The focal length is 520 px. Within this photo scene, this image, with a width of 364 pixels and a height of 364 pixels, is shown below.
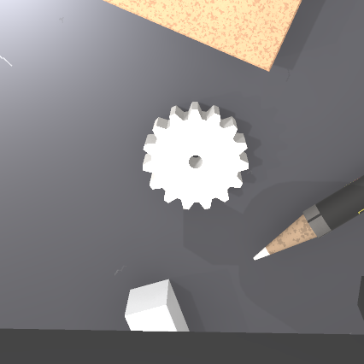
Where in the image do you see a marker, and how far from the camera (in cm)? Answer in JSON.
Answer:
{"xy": [360, 195], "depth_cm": 24.9}

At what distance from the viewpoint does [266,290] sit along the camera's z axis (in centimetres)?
29.0

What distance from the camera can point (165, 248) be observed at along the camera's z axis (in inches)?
11.07

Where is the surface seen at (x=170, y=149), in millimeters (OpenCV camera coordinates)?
(-5, -15, 243)

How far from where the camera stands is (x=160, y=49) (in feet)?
0.790

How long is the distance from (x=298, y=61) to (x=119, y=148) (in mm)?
96

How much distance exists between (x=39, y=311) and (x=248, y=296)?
0.118 meters

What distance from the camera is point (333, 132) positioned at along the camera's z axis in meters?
0.253

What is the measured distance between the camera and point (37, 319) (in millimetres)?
301

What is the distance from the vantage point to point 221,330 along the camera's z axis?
301 mm

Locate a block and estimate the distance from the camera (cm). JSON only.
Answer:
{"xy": [154, 308], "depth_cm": 26.7}

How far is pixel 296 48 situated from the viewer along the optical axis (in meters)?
0.238

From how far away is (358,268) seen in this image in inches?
11.13

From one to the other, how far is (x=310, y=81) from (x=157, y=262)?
0.125 m

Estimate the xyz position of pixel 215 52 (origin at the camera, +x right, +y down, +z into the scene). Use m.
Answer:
(0.016, -0.060, 0.240)

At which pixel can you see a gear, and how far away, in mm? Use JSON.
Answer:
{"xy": [189, 142], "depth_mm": 242}
